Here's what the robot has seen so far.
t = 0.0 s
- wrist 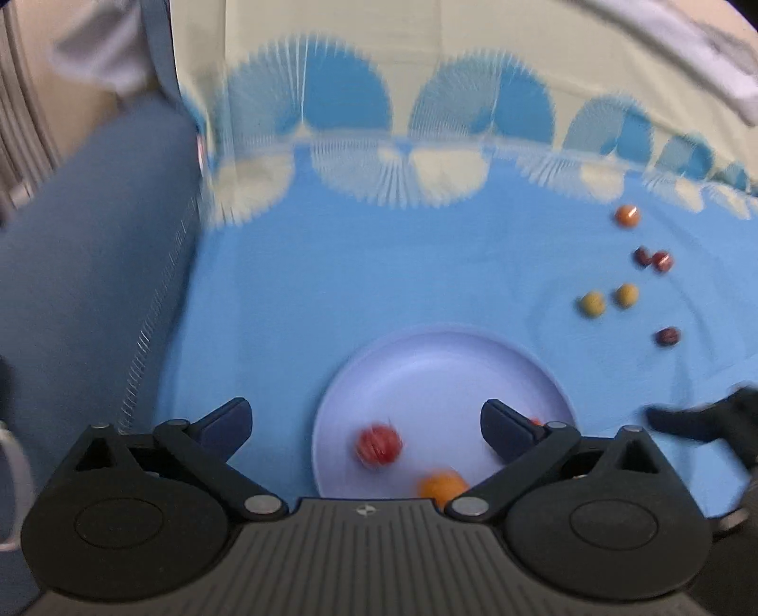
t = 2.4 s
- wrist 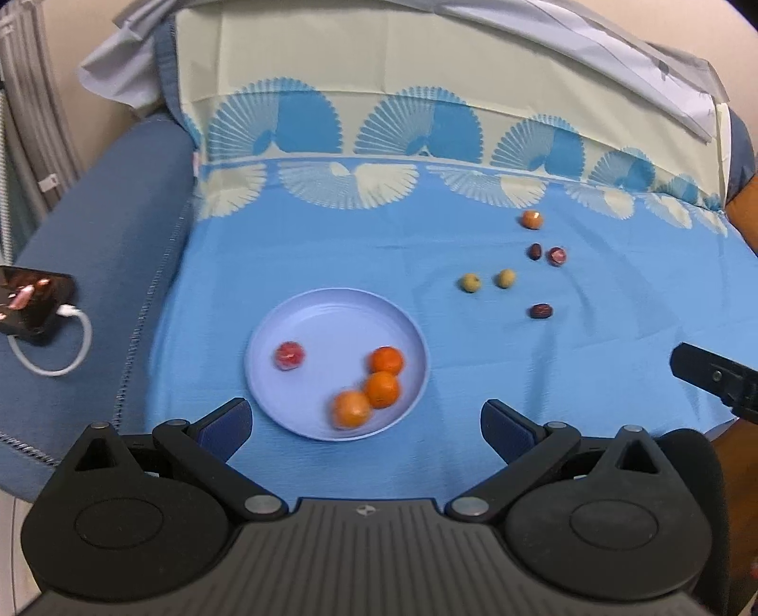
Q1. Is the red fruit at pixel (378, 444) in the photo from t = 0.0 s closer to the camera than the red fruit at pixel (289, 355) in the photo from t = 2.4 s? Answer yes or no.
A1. yes

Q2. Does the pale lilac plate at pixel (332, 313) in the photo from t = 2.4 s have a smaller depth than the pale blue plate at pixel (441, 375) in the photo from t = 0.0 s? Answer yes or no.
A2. no

